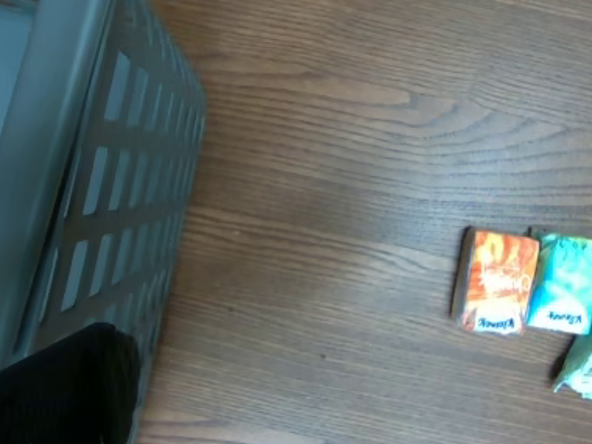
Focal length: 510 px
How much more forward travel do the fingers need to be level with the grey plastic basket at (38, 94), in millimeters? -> About 41 mm
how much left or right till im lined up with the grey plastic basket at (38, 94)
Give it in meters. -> Left 0.076 m
